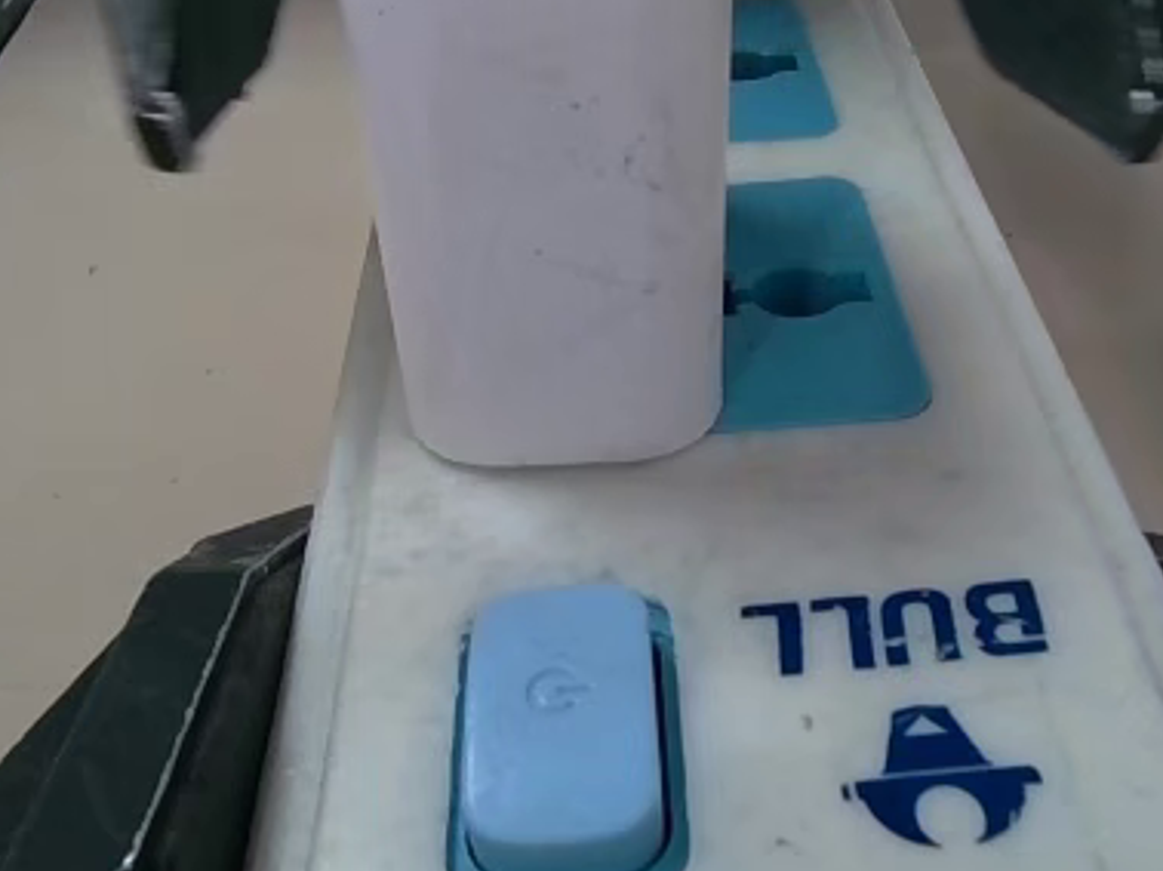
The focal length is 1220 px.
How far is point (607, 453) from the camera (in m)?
0.087
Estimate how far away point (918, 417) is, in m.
0.089
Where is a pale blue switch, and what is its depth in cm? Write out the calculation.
Pixel: (558, 792)
Edges: (458, 742), (658, 731)
Apparent span = √((658 − 458)² + (742 − 731)²) = 200 px
Physical span ≈ 1.1 cm
Depth = focal length × physical span ÷ apparent span = 1220 × 1.1 ÷ 200 = 6.7 cm
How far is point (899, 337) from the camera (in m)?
0.095
